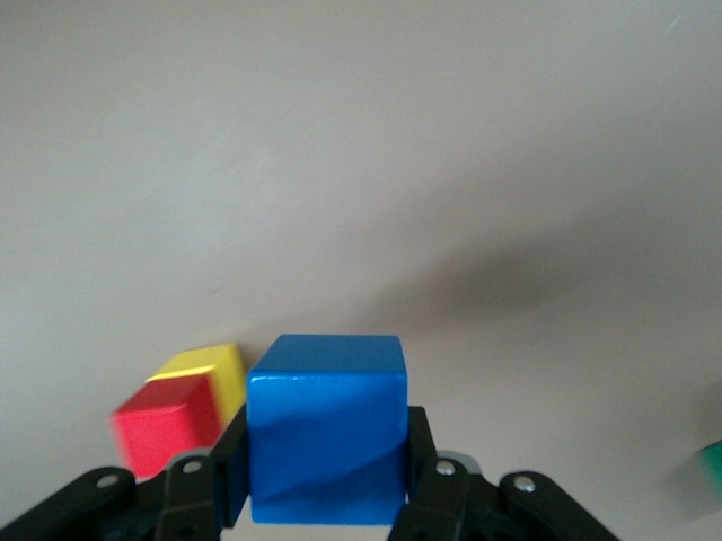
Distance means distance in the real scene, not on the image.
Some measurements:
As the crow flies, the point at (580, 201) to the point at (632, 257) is 6.2 cm.
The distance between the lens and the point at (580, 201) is 32.9 cm.
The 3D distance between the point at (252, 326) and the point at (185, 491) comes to 25.9 cm.
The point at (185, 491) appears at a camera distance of 10.6 cm.
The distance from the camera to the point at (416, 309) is 35.2 cm.
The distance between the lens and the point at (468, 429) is 37.2 cm.
